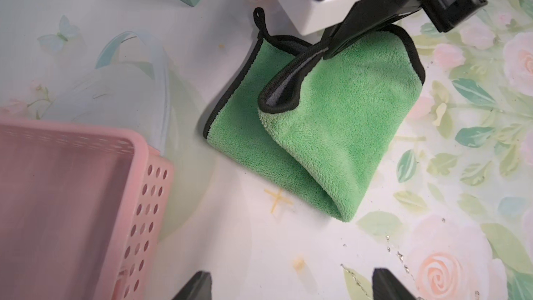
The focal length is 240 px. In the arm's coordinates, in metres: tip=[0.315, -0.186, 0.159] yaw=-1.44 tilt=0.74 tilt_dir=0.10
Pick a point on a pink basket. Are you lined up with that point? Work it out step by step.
Pink basket: at (62, 190)
Where the gripper would land if it went straight down: (290, 226)
Offset right in the image ≈ -0.226 m
Offset up in the image ≈ 0.034 m
Image right, in the arm's axes = (cos(yaw), sin(yaw)) = (cos(-1.44), sin(-1.44)) = (0.130, -0.991)
Image up, in the arm's axes = (-sin(yaw), cos(yaw)) = (0.991, 0.130)
Move = offset right * image right + offset up * image up = -0.226 * (0.130, -0.991) + 0.034 * (0.991, 0.130) = (0.004, 0.228) m
Target = tip + move = (0.315, -0.186) + (0.004, 0.228) = (0.319, 0.042) m
Distance to move = sqrt(0.004^2 + 0.228^2) = 0.228 m
Lined up (within 0.02 m)? 0.228 >= 0.02, so no
